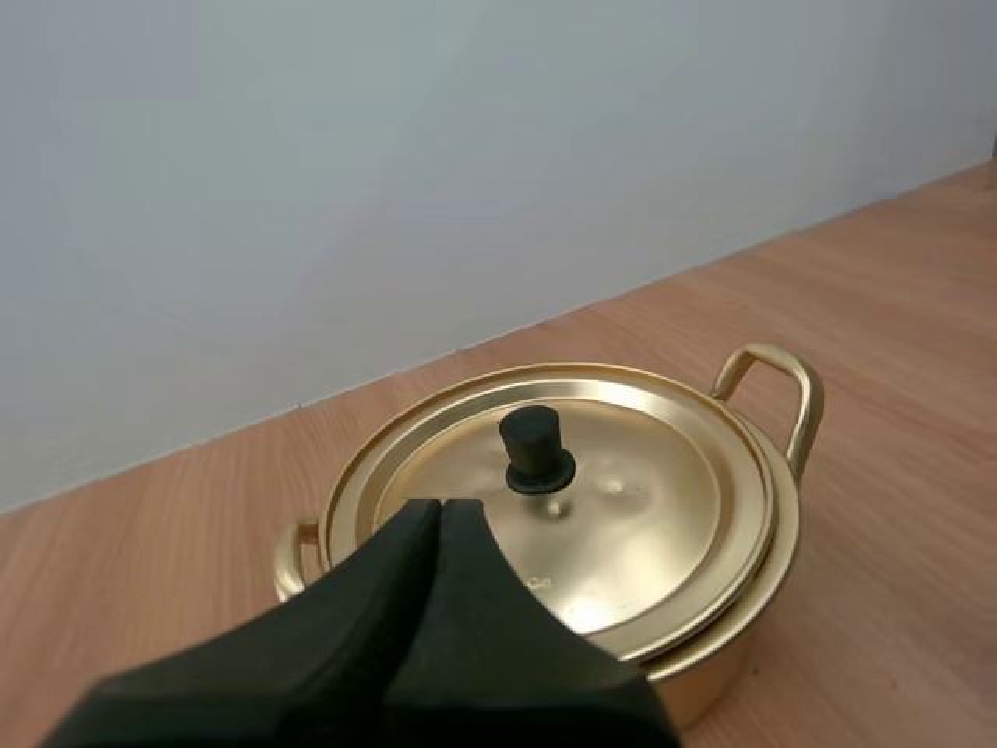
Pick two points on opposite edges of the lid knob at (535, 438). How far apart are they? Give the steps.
Actual size ~ 3.2 cm
Edges: (530, 405), (544, 493)
Size in pixels = sqrt((544 - 530)**2 + (493 - 405)**2) = 89 px
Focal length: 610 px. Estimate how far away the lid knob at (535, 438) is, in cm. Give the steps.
Distance = focal length * actual size / size in pixels = 610 * 3.2 / 89 = 21.9 cm
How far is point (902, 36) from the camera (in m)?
0.541
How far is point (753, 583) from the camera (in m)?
0.177
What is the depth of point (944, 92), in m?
0.583
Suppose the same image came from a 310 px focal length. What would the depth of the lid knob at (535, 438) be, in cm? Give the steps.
Distance = focal length * actual size / size in pixels = 310 * 3.2 / 89 = 11.1 cm
